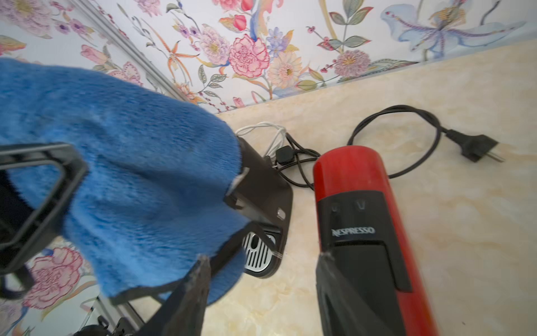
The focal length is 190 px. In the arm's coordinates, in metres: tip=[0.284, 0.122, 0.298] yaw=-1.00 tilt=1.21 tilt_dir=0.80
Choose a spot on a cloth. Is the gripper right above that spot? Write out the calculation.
Cloth: at (130, 174)
Where the gripper would land: (358, 308)
Error right in the picture ≈ -0.049 m
Error up in the picture ≈ 0.036 m
Picture right, in the arm's axes = (cos(yaw), sin(yaw)) = (cos(-1.00), sin(-1.00)) = (0.540, -0.841)
Picture up, in the arm's axes = (-sin(yaw), cos(yaw)) = (0.841, 0.540)
Move = error right × picture right + error up × picture up = -0.049 × (0.540, -0.841) + 0.036 × (0.841, 0.540) = (0.004, 0.061) m
Goal = tip + move = (0.284, 0.122) + (0.004, 0.061) = (0.288, 0.183) m
Length of the move = √(0.004² + 0.061²) = 0.061 m
Lined up (within 0.02 m)? 0.061 ≥ 0.02, so no
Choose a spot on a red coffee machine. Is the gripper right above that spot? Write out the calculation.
Red coffee machine: at (354, 186)
Where the gripper would land: (358, 308)
Error right in the picture ≈ 0.051 m, after correcting for the viewing angle (in raw pixels, the point is left of the landing spot)
Error up in the picture ≈ 0.077 m
Picture right, in the arm's axes = (cos(yaw), sin(yaw)) = (cos(-1.00), sin(-1.00)) = (0.540, -0.841)
Picture up, in the arm's axes = (-sin(yaw), cos(yaw)) = (0.841, 0.540)
Move = error right × picture right + error up × picture up = 0.051 × (0.540, -0.841) + 0.077 × (0.841, 0.540) = (0.092, -0.001) m
Goal = tip + move = (0.284, 0.122) + (0.092, -0.001) = (0.376, 0.121) m
Length of the move = √(0.092² + (-0.001)²) = 0.092 m
Lined up (within 0.02 m)? 0.092 ≥ 0.02, so no
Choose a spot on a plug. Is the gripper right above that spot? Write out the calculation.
Plug: at (470, 146)
Where the gripper would land: (358, 308)
Error right in the picture ≈ 0.219 m
Error up in the picture ≈ 0.180 m
Picture right, in the arm's axes = (cos(yaw), sin(yaw)) = (cos(-1.00), sin(-1.00)) = (0.540, -0.841)
Picture up, in the arm's axes = (-sin(yaw), cos(yaw)) = (0.841, 0.540)
Move = error right × picture right + error up × picture up = 0.219 × (0.540, -0.841) + 0.180 × (0.841, 0.540) = (0.270, -0.087) m
Goal = tip + move = (0.284, 0.122) + (0.270, -0.087) = (0.554, 0.035) m
Length of the move = √(0.270² + (-0.087)²) = 0.284 m
Lined up (within 0.02 m)? 0.284 ≥ 0.02, so no
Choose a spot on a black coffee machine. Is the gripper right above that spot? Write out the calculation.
Black coffee machine: at (261, 192)
Where the gripper would land: (358, 308)
Error right in the picture ≈ -0.098 m
Error up in the picture ≈ 0.152 m
Picture right, in the arm's axes = (cos(yaw), sin(yaw)) = (cos(-1.00), sin(-1.00)) = (0.540, -0.841)
Picture up, in the arm's axes = (-sin(yaw), cos(yaw)) = (0.841, 0.540)
Move = error right × picture right + error up × picture up = -0.098 × (0.540, -0.841) + 0.152 × (0.841, 0.540) = (0.075, 0.164) m
Goal = tip + move = (0.284, 0.122) + (0.075, 0.164) = (0.359, 0.286) m
Length of the move = √(0.075² + 0.164²) = 0.180 m
Lined up (within 0.02 m)? 0.180 ≥ 0.02, so no
